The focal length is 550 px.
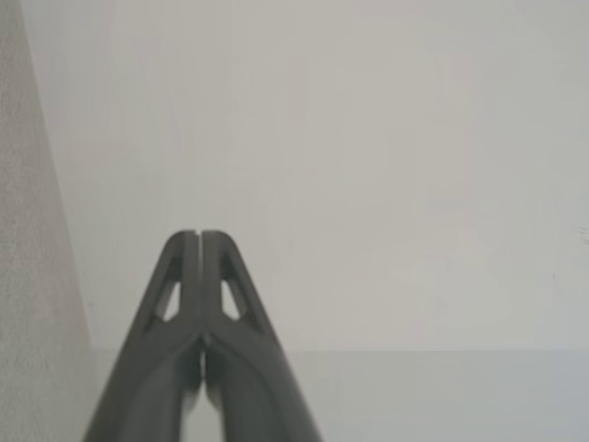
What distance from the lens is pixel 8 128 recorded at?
29.2cm

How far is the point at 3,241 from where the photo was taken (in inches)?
11.34

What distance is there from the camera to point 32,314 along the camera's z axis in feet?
1.088

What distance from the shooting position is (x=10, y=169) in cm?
29.6

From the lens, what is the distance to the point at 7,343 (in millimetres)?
294

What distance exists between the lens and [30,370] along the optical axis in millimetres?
329

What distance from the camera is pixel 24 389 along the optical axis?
0.318m
